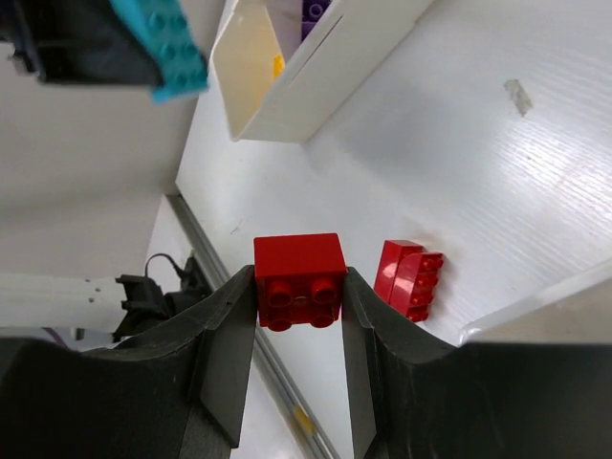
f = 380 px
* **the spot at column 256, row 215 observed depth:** 21 inches
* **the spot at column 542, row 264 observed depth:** 10 inches
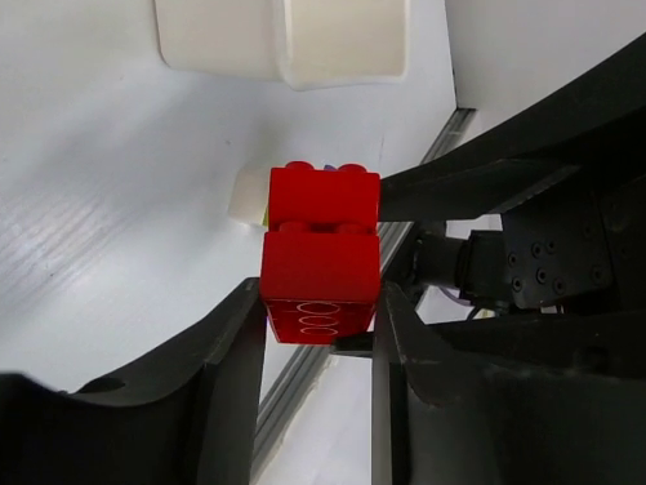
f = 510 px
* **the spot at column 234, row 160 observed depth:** 14 inches
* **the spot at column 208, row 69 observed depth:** 11 inches
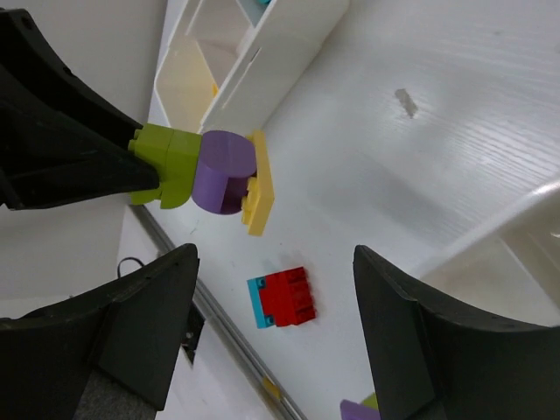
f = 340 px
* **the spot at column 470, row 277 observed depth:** 11 inches
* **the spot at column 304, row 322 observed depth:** 16 inches
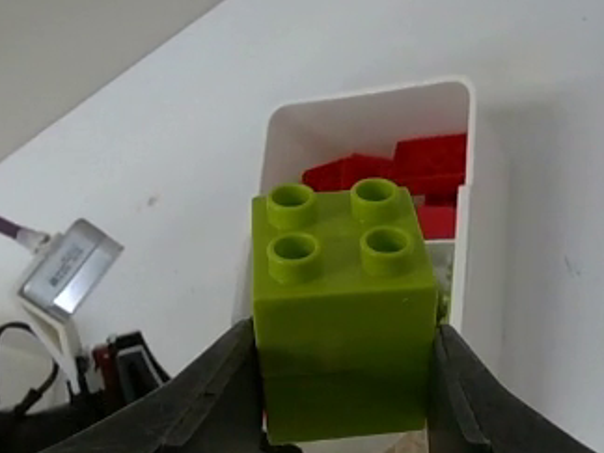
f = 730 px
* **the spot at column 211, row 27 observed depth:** 26 inches
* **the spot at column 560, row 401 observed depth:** 16 inches
